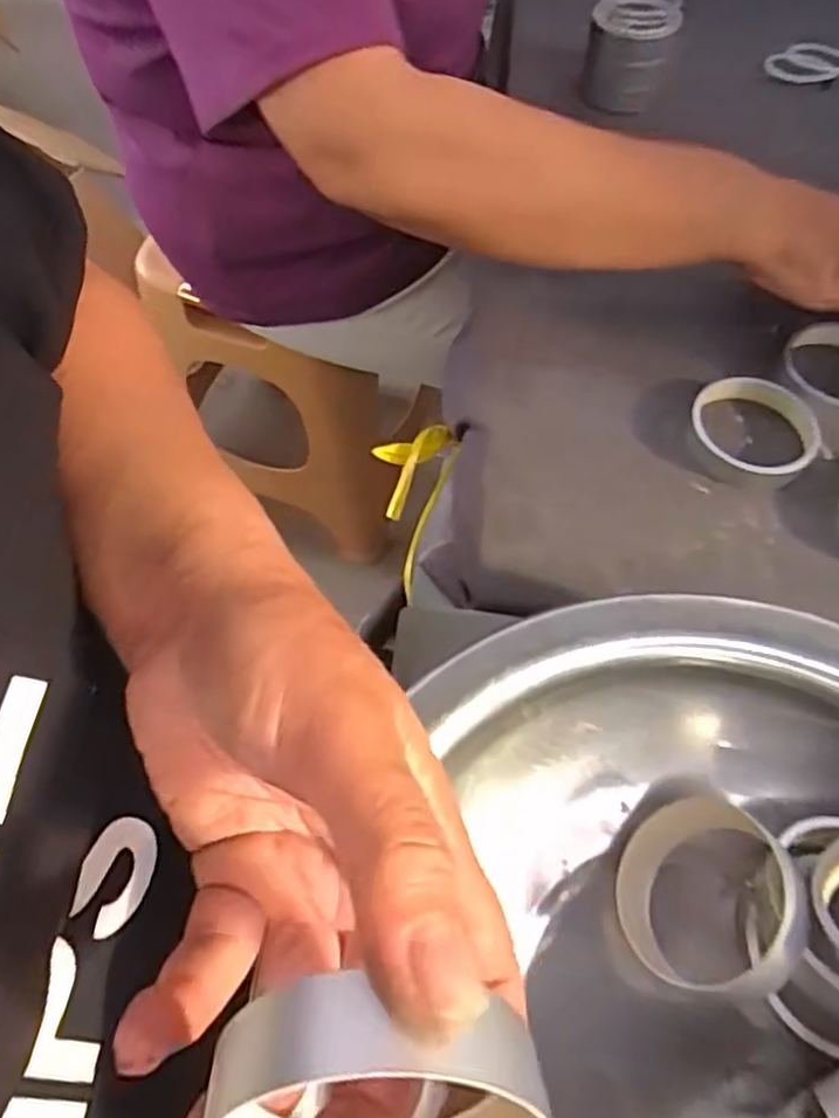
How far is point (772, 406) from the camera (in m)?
0.406
